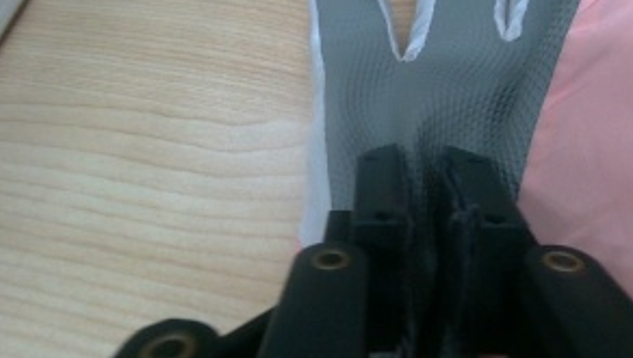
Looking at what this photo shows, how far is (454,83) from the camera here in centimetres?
11.3

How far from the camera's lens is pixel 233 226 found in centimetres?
14.8

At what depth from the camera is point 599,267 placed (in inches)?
2.56

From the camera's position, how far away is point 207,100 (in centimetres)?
16.9

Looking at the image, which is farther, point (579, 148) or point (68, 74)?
point (68, 74)

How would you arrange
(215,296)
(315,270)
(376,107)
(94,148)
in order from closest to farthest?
(315,270) < (376,107) < (215,296) < (94,148)

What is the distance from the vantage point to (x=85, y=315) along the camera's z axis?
15.0cm

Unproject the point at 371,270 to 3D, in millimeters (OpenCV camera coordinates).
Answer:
(9, 15, 76)

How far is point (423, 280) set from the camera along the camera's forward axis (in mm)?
89

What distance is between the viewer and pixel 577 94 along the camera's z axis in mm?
95

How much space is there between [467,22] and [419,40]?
0.01 m

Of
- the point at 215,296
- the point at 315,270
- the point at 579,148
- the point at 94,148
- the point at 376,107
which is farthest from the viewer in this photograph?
the point at 94,148

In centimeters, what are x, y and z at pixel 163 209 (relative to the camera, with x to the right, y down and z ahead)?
(-4.8, 1.0, 15.7)

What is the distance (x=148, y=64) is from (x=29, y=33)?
64mm

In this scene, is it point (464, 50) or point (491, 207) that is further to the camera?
point (464, 50)

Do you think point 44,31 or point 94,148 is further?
point 44,31

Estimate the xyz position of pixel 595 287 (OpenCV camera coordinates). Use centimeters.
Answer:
(3.8, 1.5, 6.1)

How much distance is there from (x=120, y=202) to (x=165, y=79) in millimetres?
48

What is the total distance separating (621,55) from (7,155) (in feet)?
0.65

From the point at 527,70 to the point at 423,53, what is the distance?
27mm

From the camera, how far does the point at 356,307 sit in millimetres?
61

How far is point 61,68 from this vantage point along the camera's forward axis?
195 mm
